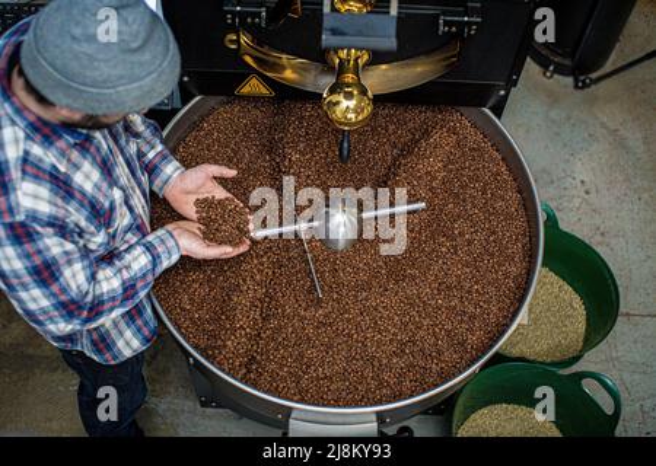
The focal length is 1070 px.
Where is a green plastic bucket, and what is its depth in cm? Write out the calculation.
Position in the image: (524, 393)
Edge pixels: (464, 388), (620, 407)
Size in pixels = sqrt((620 - 464)**2 + (407 - 388)**2) = 157 px
Real size ~ 44.9 cm
Depth = focal length * real size / size in pixels = 1070 * 44.9 / 157 = 306.0 cm
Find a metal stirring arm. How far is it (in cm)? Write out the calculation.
Position in the image: (319, 223)
Edge pixels: (251, 235), (424, 206)
Size in pixels = sqrt((424 - 251)**2 + (235 - 206)**2) = 175 px
Real size ~ 43.9 cm
Depth = focal length * real size / size in pixels = 1070 * 43.9 / 175 = 268.4 cm
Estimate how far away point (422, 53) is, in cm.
244.2
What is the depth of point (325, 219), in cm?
263.9
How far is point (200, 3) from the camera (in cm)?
250.7
